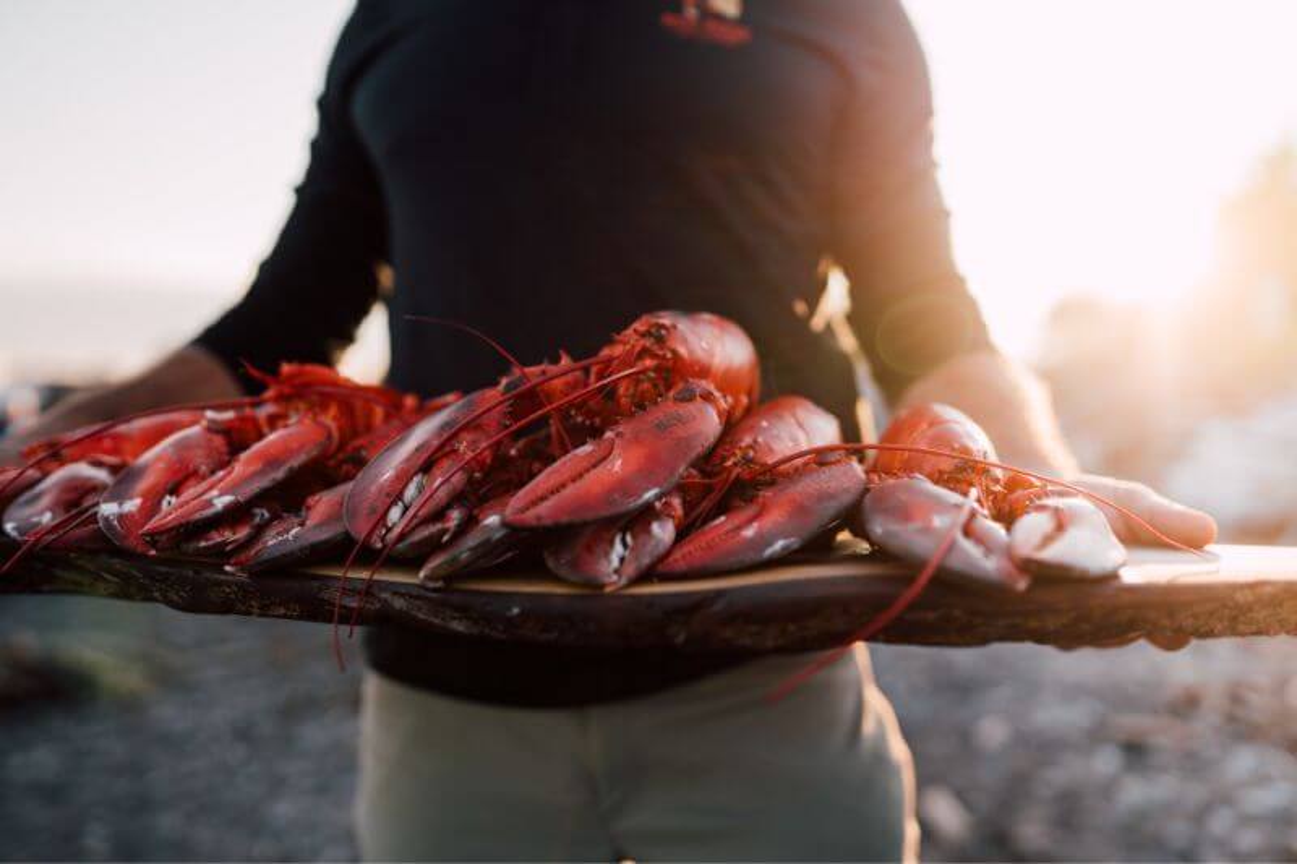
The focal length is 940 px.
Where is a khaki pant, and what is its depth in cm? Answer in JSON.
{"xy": [644, 772], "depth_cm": 66.8}
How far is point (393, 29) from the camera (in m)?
0.743
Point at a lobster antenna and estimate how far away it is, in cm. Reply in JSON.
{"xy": [984, 464], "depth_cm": 50.4}
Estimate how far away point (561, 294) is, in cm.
70.0
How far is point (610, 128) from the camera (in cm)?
69.4
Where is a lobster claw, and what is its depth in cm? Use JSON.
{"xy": [623, 464], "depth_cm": 46.0}
